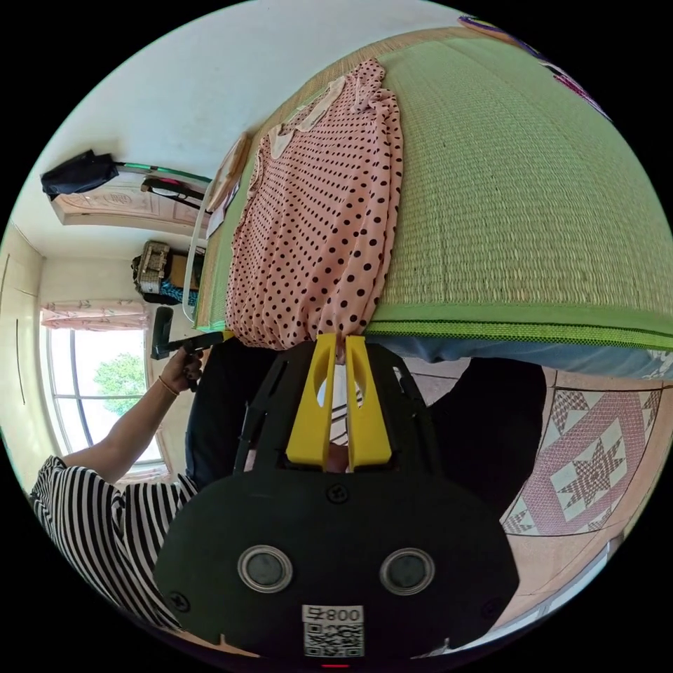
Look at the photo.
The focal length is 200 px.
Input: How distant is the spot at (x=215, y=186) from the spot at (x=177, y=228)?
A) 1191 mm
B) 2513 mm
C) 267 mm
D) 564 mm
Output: A
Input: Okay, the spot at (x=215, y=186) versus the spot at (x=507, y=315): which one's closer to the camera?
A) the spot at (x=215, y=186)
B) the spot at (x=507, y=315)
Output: B
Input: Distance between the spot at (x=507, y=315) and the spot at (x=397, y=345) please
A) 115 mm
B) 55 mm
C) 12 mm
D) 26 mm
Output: A
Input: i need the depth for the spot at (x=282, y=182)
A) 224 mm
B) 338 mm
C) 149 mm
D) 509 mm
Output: B
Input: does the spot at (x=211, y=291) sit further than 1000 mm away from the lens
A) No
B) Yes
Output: A
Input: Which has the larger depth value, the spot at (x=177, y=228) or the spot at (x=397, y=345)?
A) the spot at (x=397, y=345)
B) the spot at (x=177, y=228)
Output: B
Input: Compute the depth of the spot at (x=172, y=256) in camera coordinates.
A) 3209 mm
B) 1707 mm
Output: B
